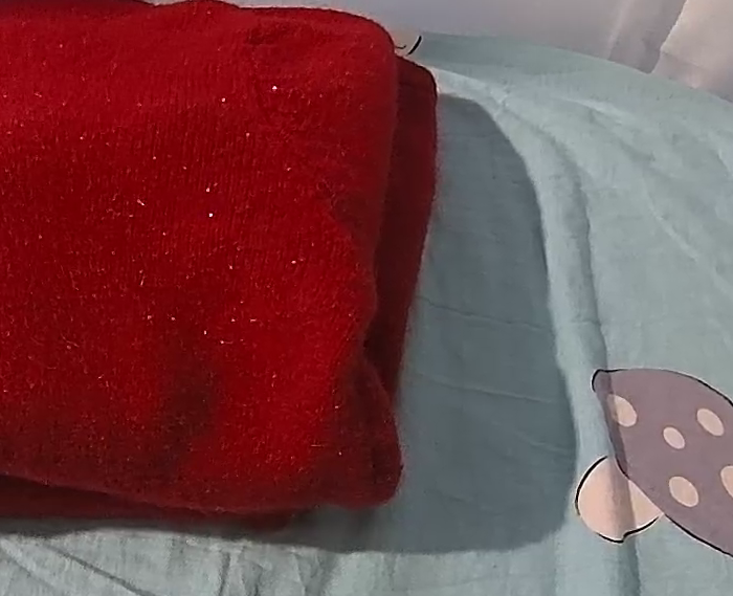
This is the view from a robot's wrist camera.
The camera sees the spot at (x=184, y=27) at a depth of 0.331 metres.
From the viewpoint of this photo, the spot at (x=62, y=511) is 0.257 metres away.
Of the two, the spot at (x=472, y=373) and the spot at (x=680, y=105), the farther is the spot at (x=680, y=105).
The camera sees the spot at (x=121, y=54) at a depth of 0.305 metres.
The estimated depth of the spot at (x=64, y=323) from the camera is 0.226 metres.
